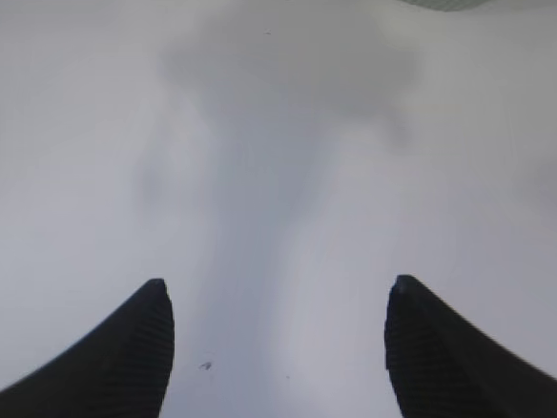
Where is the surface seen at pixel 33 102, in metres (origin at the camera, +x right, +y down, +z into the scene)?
(-0.168, -0.073, 0.323)

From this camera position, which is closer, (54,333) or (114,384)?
(114,384)

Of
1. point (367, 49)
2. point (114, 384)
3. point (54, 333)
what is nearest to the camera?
point (114, 384)

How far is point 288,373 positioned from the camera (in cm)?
32.5

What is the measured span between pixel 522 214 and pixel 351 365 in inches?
5.95

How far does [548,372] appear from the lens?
31.5 cm

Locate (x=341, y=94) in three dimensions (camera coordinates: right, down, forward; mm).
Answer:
(42, -77, 310)

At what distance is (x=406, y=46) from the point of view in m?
0.30

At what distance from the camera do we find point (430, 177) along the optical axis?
310 millimetres

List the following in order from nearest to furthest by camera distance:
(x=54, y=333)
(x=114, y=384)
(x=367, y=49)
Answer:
(x=114, y=384)
(x=367, y=49)
(x=54, y=333)

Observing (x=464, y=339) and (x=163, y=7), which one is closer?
(x=464, y=339)

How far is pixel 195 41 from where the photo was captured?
1.027ft

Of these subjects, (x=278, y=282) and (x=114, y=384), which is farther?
(x=278, y=282)

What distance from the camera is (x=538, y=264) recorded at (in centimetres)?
31.0

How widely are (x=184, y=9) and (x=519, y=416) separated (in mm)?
311

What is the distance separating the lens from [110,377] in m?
0.08

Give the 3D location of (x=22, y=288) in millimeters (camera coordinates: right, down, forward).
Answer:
(-179, 55, 333)

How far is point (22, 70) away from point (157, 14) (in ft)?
0.33

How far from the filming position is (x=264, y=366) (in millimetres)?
326

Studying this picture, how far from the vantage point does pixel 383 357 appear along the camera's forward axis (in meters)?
0.32

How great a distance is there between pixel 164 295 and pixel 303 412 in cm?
25.0

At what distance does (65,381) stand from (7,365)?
31.7 cm

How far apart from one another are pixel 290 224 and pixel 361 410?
0.14 m
